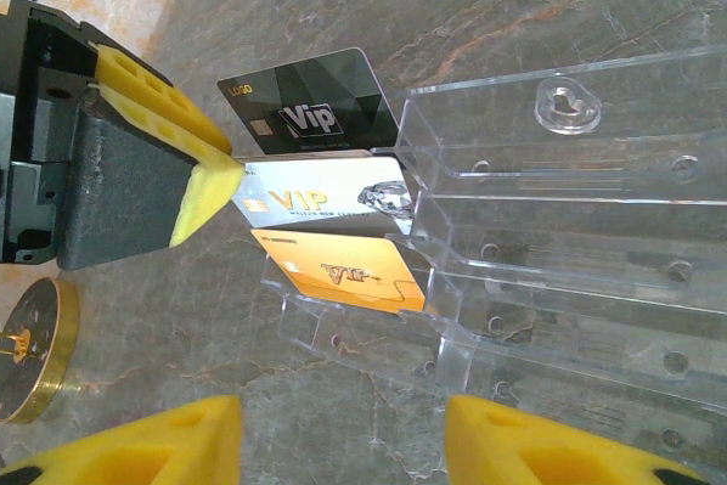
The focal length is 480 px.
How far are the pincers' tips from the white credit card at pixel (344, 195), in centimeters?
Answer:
10.9
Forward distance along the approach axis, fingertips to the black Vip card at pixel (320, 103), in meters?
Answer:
0.127
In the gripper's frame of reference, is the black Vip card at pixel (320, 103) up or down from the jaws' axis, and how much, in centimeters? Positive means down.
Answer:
-3.8
